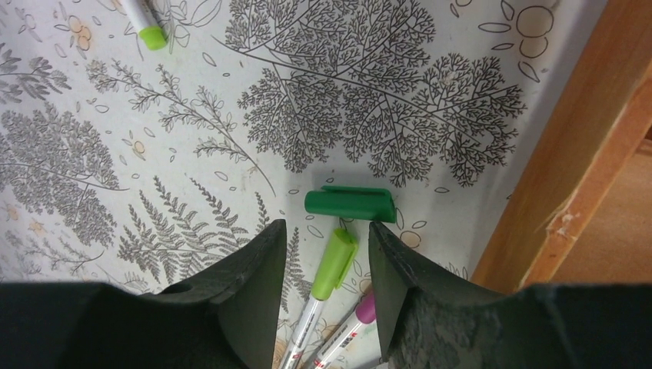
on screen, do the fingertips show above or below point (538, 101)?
below
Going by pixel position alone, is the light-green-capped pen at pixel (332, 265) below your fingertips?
yes
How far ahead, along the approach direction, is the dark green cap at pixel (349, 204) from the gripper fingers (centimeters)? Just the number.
0.8
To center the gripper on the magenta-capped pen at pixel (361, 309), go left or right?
right
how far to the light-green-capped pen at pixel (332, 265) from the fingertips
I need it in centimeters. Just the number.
2.5
